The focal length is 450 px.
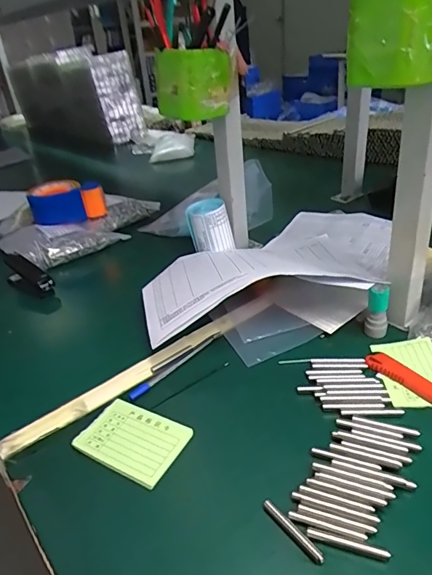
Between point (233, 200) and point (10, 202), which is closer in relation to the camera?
point (233, 200)

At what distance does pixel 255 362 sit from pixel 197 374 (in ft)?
0.225

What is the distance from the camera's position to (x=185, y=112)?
0.584 metres

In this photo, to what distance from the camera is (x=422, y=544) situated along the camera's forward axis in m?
0.325

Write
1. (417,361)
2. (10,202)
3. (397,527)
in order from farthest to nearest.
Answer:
(10,202) → (417,361) → (397,527)

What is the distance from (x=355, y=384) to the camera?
464 mm

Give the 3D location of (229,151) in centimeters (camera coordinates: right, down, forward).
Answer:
(2.0, -20.3, 67.1)

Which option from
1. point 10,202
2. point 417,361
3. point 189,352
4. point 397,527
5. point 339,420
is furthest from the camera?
point 10,202

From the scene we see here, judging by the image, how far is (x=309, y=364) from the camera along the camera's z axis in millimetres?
501

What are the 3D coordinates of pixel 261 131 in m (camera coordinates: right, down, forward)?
(0.157, -0.542, 1.555)

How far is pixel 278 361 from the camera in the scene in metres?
0.518

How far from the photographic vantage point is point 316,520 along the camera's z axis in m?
0.346

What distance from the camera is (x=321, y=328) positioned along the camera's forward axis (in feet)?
1.791

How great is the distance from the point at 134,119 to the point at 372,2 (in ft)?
5.292

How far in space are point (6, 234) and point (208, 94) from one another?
0.531 metres

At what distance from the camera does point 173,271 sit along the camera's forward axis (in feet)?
2.250

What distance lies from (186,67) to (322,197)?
0.809 m

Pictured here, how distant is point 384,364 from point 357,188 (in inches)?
21.30

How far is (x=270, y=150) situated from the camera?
144.9cm

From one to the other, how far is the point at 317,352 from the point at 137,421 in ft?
0.723

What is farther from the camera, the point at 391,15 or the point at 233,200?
the point at 233,200

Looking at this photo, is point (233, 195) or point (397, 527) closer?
point (397, 527)

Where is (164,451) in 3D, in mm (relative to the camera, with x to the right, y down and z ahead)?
(-48, 153, 420)
